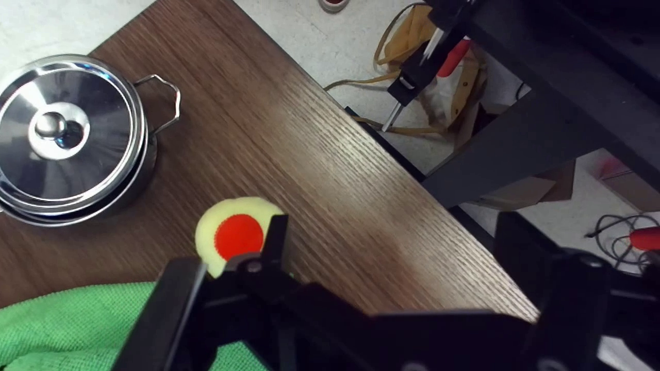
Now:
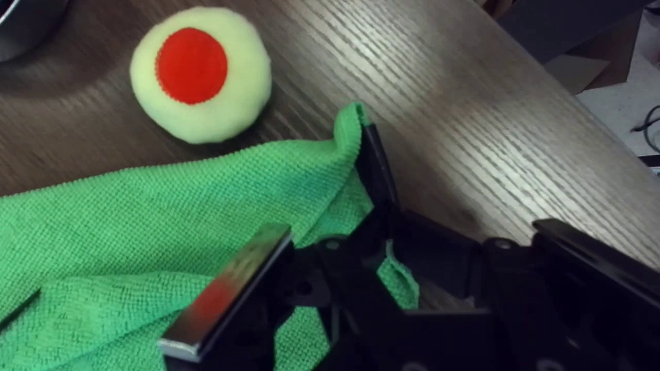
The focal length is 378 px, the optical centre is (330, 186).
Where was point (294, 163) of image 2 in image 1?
hidden
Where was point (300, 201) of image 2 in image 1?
hidden
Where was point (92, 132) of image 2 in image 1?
[152, 272]
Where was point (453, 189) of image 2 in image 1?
hidden
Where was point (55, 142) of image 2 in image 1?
[123, 279]
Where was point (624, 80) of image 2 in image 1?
[569, 198]
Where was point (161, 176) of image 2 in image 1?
hidden
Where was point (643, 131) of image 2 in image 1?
[595, 237]
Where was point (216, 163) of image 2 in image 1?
hidden
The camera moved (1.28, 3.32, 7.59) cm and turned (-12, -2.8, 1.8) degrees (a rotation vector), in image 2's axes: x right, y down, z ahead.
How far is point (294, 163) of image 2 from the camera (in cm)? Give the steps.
Same point in image 1: hidden, so can't triangulate
Estimated depth ≈ 16.2 cm
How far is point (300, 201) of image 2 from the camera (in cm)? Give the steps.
Same point in image 1: hidden, so can't triangulate
Estimated depth ≈ 17.3 cm
